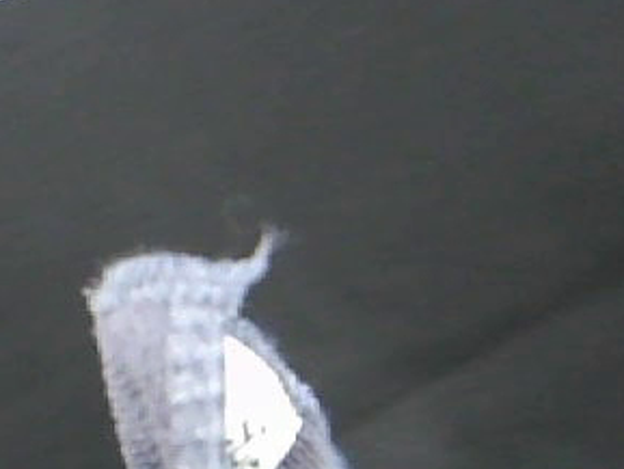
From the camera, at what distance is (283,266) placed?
2.251 feet

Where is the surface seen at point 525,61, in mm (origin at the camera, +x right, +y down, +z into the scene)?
(156, -127, 818)

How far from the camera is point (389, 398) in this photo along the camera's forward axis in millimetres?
619

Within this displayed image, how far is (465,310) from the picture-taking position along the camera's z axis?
0.665 metres

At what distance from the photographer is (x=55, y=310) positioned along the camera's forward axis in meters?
0.655

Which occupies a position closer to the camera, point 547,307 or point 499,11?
point 547,307

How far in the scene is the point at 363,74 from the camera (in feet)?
2.650

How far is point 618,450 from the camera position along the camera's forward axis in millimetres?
598

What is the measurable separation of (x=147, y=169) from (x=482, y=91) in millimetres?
250

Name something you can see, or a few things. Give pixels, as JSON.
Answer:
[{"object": "towel", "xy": [171, 387]}]

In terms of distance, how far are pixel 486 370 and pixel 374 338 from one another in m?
0.068

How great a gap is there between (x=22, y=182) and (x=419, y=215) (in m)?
0.274

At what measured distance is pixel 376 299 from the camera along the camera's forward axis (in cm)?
67.0

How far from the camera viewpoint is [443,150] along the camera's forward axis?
2.483ft

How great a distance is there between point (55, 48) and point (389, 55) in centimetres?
26.1

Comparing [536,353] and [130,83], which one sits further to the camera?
[130,83]

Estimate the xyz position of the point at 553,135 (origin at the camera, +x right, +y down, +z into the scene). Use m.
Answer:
(0.166, -0.068, 0.766)
